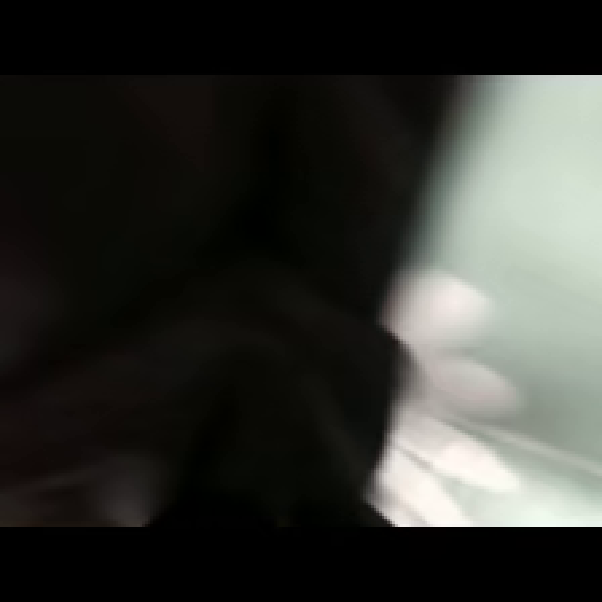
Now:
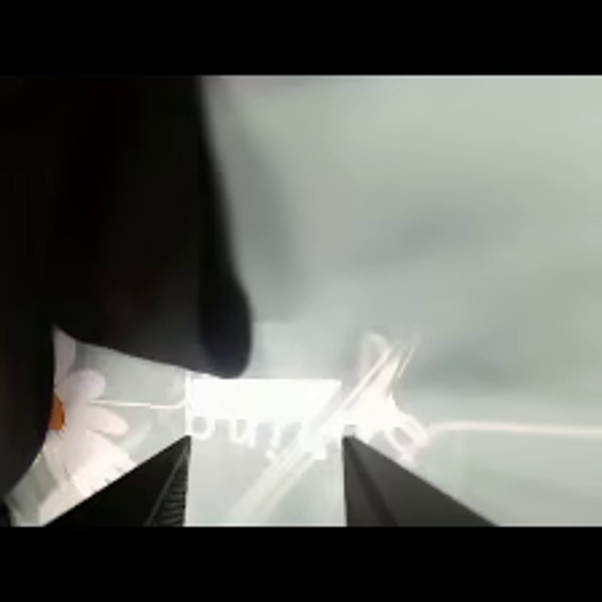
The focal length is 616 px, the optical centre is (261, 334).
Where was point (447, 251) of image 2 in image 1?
out of view
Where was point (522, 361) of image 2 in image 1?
out of view
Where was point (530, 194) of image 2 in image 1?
out of view
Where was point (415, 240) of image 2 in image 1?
out of view
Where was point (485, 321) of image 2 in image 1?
out of view
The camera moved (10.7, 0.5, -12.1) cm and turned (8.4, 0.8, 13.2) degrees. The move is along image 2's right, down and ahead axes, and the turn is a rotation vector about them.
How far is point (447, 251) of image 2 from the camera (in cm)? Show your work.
Same point in image 1: out of view, so can't triangulate
Depth ≈ 14.8 cm
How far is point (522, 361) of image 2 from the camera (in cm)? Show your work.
Same point in image 1: out of view, so can't triangulate
Depth ≈ 15.3 cm
